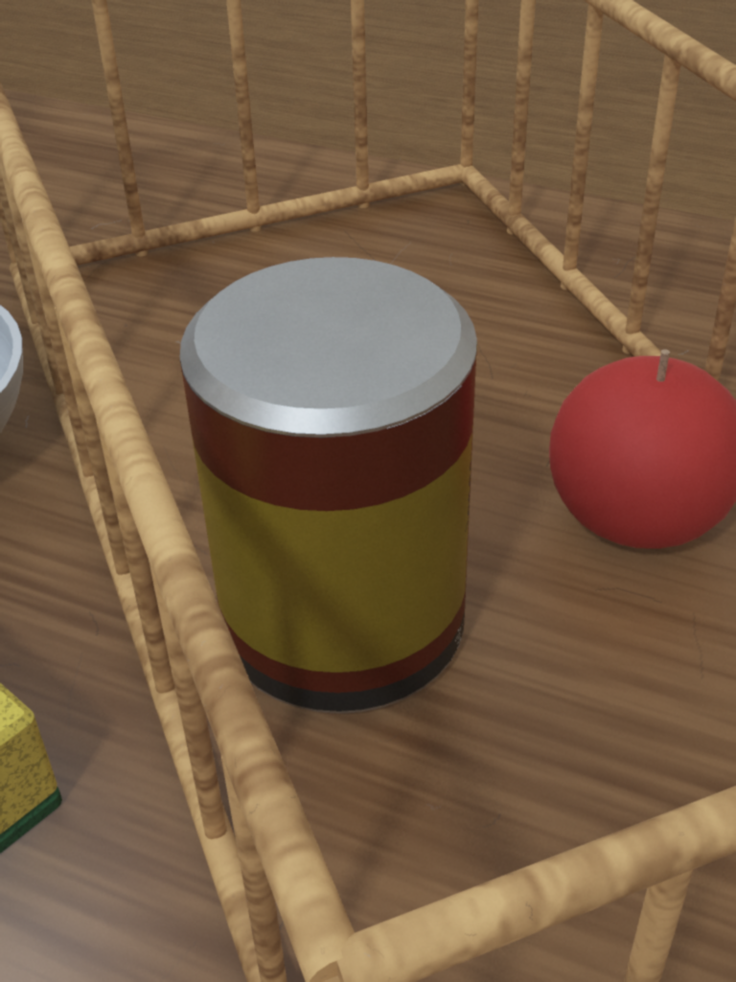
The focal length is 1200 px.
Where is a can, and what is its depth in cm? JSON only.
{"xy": [335, 476], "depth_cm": 28.1}
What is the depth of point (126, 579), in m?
0.37
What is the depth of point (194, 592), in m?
0.21
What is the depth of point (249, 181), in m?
0.53
